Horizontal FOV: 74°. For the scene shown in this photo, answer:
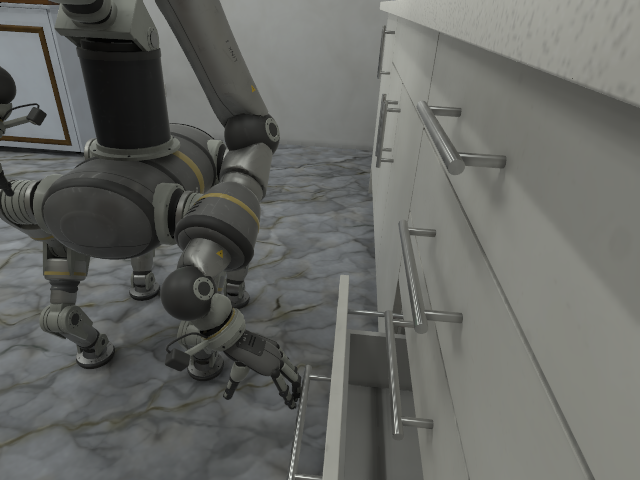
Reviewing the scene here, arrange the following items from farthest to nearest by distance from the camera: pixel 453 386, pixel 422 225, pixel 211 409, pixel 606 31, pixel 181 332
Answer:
pixel 211 409 → pixel 181 332 → pixel 422 225 → pixel 453 386 → pixel 606 31

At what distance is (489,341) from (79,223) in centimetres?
80.2

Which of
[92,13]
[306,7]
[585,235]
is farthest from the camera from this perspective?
[306,7]

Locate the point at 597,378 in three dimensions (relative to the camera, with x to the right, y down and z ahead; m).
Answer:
(0.116, 0.058, 0.177)

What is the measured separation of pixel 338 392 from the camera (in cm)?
57.2

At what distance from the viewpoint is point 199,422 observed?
1019 millimetres

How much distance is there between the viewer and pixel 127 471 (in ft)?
2.976

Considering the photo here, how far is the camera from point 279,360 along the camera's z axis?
0.609 meters

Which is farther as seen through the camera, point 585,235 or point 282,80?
point 282,80

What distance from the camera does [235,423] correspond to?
1022 mm

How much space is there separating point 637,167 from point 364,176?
2390 mm

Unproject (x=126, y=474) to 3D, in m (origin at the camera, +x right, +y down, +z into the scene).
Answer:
(-0.414, 0.502, 0.901)

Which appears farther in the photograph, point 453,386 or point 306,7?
point 306,7

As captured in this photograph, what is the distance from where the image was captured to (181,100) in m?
2.923

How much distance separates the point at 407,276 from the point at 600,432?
260 mm

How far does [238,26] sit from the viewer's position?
2662 mm

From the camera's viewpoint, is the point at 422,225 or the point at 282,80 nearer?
the point at 422,225

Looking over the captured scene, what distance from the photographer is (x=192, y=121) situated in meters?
2.989

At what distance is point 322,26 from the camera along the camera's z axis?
2.619m

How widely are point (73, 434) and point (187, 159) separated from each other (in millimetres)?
697

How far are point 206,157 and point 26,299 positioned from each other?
831 mm

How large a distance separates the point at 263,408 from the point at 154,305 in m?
0.562

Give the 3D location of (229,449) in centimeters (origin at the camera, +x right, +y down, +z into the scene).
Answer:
(-20.7, 47.9, 96.2)
